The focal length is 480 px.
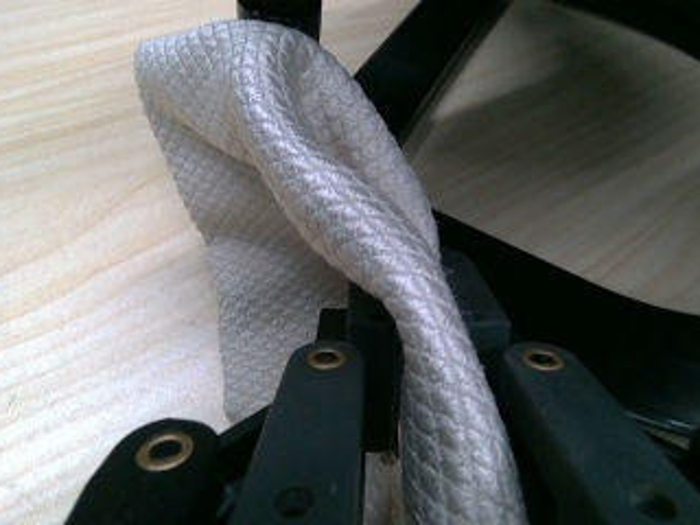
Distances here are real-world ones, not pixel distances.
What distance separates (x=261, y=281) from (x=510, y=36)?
0.20 metres

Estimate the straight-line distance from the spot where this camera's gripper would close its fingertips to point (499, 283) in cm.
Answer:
3.4

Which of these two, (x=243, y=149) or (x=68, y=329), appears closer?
(x=243, y=149)

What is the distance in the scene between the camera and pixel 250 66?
3.40 inches

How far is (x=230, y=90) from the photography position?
3.44 inches

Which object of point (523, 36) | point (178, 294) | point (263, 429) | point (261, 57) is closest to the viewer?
point (263, 429)

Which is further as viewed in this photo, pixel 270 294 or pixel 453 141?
pixel 453 141

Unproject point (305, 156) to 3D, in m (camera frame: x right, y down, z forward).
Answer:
(-0.008, -0.018, 0.081)

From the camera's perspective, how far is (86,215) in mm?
149

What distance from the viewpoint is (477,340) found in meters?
0.08

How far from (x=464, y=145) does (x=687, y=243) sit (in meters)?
0.09

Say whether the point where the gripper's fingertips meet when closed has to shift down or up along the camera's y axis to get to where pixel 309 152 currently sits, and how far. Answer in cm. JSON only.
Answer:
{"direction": "up", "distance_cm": 2.7}

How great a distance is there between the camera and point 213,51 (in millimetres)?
90

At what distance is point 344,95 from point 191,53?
30 mm

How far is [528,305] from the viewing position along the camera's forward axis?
0.13m

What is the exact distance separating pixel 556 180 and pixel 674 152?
0.212ft

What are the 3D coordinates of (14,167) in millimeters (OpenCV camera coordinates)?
(-109, -31, 156)

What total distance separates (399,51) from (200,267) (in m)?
0.13

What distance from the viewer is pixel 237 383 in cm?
10.6

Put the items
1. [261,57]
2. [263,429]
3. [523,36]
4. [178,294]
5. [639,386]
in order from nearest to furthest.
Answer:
[263,429]
[261,57]
[639,386]
[178,294]
[523,36]

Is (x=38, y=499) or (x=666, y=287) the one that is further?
(x=666, y=287)

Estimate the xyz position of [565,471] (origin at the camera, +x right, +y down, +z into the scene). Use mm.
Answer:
(24, 23, 52)

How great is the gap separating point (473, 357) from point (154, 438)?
4.6cm

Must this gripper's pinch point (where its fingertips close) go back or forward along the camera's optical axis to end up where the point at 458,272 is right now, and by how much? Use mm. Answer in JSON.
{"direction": "back", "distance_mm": 18}

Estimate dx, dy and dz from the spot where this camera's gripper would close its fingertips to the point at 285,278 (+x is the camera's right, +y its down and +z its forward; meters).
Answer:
(-0.029, -0.004, 0.003)

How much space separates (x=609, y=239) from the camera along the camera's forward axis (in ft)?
0.55

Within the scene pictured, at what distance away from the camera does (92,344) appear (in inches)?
4.99
